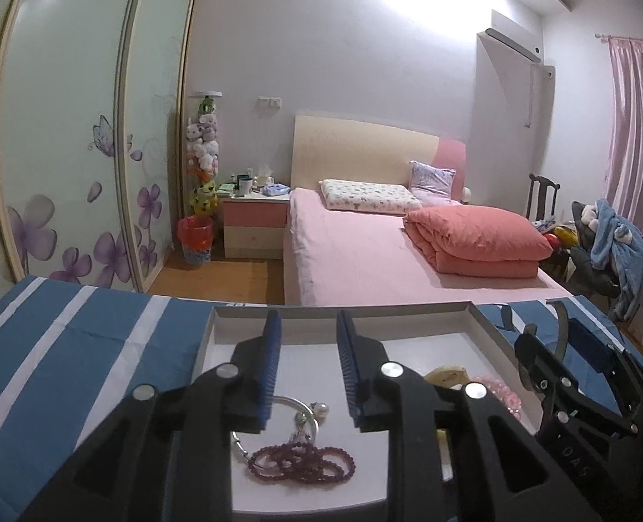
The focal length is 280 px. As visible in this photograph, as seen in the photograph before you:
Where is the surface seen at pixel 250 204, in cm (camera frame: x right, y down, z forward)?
(-45.8, -36.6, 173.9)

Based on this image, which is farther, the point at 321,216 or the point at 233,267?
the point at 233,267

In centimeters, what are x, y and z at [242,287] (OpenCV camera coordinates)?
(-46.7, 16.1, 161.4)

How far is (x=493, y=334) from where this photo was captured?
284 mm

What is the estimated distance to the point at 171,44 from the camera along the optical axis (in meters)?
1.22

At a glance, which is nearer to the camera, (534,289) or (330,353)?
(330,353)

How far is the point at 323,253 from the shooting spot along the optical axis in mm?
1177

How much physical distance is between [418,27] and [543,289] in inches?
83.16

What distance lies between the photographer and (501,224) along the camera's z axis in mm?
1109

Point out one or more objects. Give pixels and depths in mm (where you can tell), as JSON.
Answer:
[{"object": "dark red bead necklace", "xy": [303, 460]}, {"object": "white tray", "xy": [424, 349], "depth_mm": 294}, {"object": "silver bangle", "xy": [306, 408]}]

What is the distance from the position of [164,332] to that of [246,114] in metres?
1.93

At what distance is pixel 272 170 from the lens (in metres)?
1.99

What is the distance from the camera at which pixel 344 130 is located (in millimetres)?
1868

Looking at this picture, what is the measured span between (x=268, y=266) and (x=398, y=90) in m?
1.66

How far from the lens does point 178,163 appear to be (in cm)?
178.8

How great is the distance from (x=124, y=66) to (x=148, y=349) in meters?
1.37

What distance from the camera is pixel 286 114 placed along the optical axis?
1820 mm

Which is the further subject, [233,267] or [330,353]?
[233,267]
